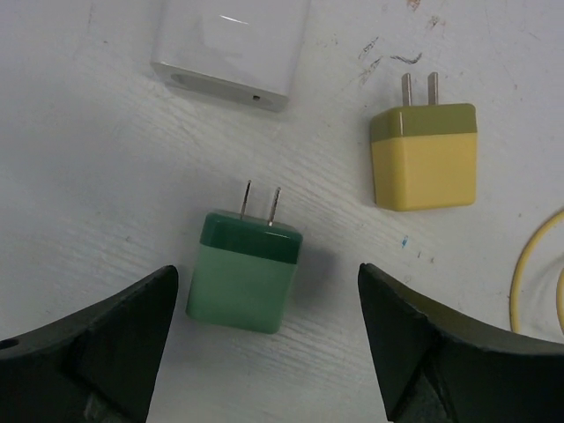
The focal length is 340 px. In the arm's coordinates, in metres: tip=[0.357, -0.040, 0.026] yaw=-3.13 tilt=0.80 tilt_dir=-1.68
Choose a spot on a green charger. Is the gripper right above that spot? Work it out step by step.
Green charger: pixel (248, 257)
Spot straight below the gripper: (268, 271)
Gap right in the image ≈ -0.010 m
Gap up in the image ≈ 0.008 m
Image right, in the arm's axes = (cos(yaw), sin(yaw)) = (cos(-3.13), sin(-3.13)) = (-1.000, -0.012)
Image up, in the arm's axes = (-sin(yaw), cos(yaw)) = (0.012, -1.000)
Move = gap right × image right + gap up × image up = -0.010 × (-1.000, -0.012) + 0.008 × (0.012, -1.000) = (0.010, -0.008) m
Goal = tip + move = (0.357, -0.040) + (0.010, -0.008) = (0.367, -0.048) m
Distance to move = √(0.010² + (-0.008)²) = 0.013 m
Lined up (within 0.02 m)? 0.013 < 0.02, so yes
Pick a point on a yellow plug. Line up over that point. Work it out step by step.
Yellow plug: pixel (424, 145)
Spot straight below the gripper: (268, 271)
Gap right in the image ≈ 0.064 m
Gap up in the image ≈ 0.054 m
Image right, in the arm's axes = (cos(yaw), sin(yaw)) = (cos(-3.13), sin(-3.13)) = (-1.000, -0.012)
Image up, in the arm's axes = (-sin(yaw), cos(yaw)) = (0.012, -1.000)
Move = gap right × image right + gap up × image up = 0.064 × (-1.000, -0.012) + 0.054 × (0.012, -1.000) = (-0.063, -0.055) m
Goal = tip + move = (0.357, -0.040) + (-0.063, -0.055) = (0.294, -0.095) m
Distance to move = √((-0.063)² + (-0.055)²) = 0.084 m
Already lined up (within 0.02 m)? 0.084 ≥ 0.02, so no
